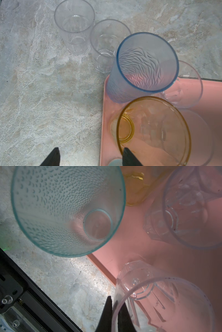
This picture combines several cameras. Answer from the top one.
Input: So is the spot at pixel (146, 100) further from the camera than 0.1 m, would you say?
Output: yep
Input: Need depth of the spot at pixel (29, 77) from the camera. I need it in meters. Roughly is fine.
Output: 0.25 m from the camera.
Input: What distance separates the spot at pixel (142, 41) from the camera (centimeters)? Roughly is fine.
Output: Its depth is about 18 cm.
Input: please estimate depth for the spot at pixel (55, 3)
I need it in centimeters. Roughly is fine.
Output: The spot at pixel (55, 3) sits about 33 cm away.
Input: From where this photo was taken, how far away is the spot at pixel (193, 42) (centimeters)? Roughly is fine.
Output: The spot at pixel (193, 42) sits about 38 cm away.
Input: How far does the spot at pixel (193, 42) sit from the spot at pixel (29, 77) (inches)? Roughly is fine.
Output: Somewhere around 18 in.
